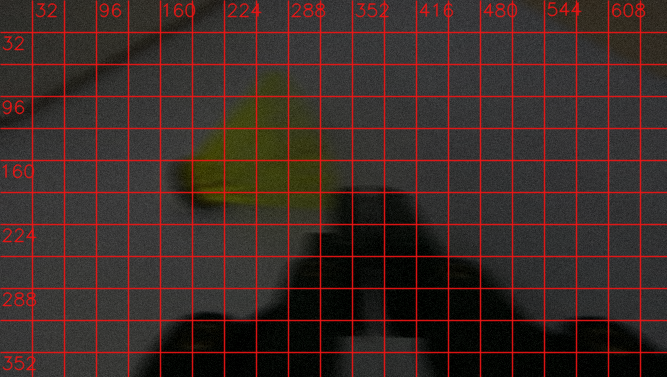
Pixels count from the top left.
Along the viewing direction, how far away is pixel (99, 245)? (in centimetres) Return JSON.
{"answer_cm": 17.6}
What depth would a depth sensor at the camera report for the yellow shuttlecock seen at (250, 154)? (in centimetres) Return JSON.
{"answer_cm": 13.3}
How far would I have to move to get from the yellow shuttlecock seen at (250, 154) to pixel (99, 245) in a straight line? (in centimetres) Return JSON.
{"answer_cm": 10.8}
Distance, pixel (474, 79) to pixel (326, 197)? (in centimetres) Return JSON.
{"answer_cm": 11.0}
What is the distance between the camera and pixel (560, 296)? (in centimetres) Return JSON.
{"answer_cm": 14.1}
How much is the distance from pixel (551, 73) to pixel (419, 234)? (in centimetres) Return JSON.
{"answer_cm": 16.9}
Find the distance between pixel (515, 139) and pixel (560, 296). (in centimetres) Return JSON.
{"answer_cm": 7.8}
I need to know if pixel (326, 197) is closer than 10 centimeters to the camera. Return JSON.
{"answer": false}
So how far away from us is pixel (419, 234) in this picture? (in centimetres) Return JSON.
{"answer_cm": 7.8}
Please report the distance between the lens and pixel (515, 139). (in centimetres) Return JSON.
{"answer_cm": 17.5}
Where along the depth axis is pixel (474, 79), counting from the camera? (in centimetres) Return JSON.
{"answer_cm": 19.4}
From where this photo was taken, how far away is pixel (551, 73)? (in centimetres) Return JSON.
{"answer_cm": 19.0}
